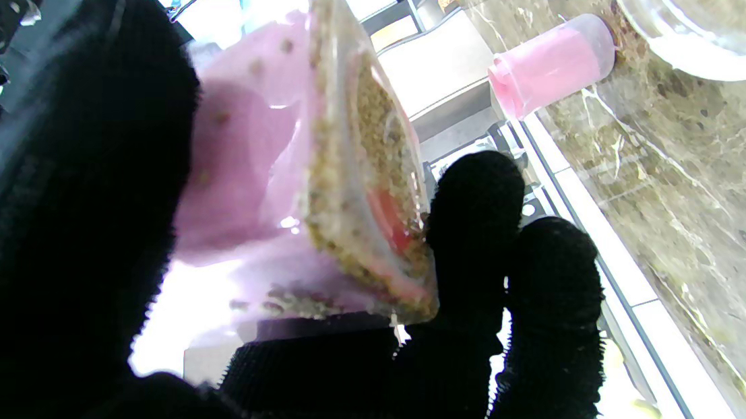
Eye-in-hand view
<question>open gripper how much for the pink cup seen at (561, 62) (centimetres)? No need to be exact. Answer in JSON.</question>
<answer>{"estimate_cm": 6}</answer>
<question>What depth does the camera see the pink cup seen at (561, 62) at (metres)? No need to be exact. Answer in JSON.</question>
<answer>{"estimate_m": 0.31}</answer>
